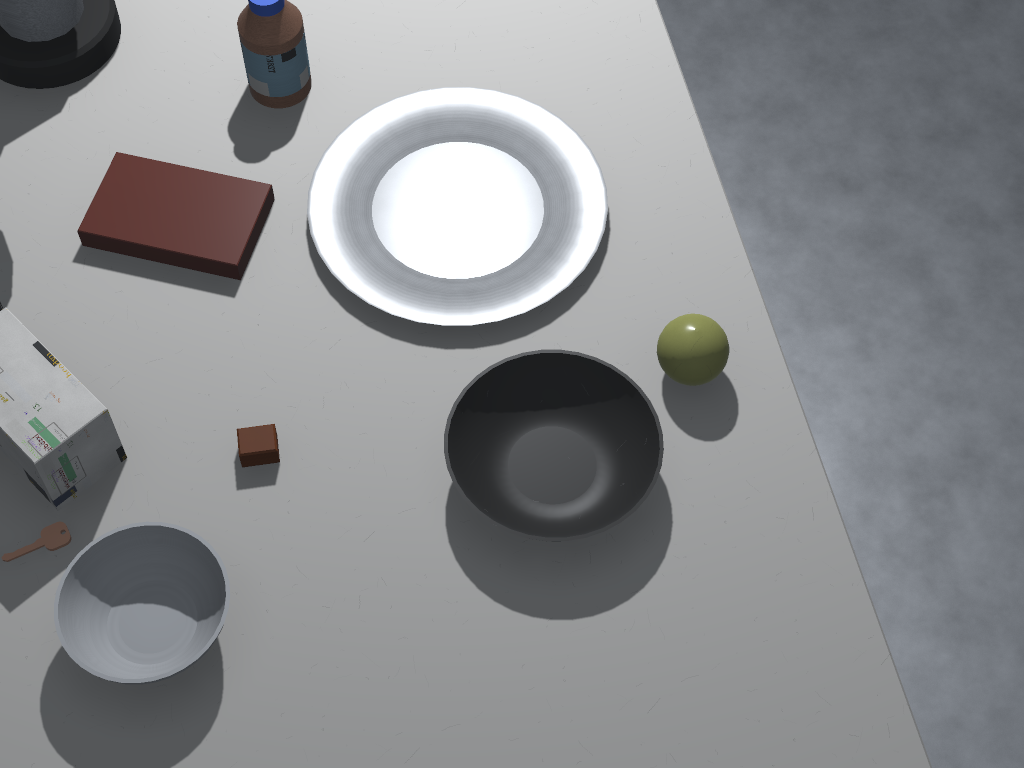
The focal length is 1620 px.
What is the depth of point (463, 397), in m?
1.235
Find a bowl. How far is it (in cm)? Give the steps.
Location: (553, 445)
Edges: (444, 445), (663, 445)
Apparent size = 663 - 444 = 219 px
Actual size: about 16.5 cm
Depth = focal length * actual size / apparent size = 1620 * 16.5 / 219 = 122.1 cm
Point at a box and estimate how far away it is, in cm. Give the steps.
Location: (177, 215)
Edges: (94, 196), (260, 233)
Apparent size = sqrt((260 - 94)^2 + (233 - 196)^2) = 170 px
Actual size: about 14.5 cm
Depth = focal length * actual size / apparent size = 1620 * 14.5 / 170 = 138.2 cm
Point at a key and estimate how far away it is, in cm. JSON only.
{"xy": [47, 540], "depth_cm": 120.8}
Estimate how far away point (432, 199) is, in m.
1.377
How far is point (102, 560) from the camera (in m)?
1.174
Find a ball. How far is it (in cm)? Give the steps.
Location: (693, 349)
Edges: (657, 350), (728, 350)
Apparent size = 728 - 657 = 71 px
Actual size: about 5.5 cm
Depth = focal length * actual size / apparent size = 1620 * 5.5 / 71 = 125.5 cm
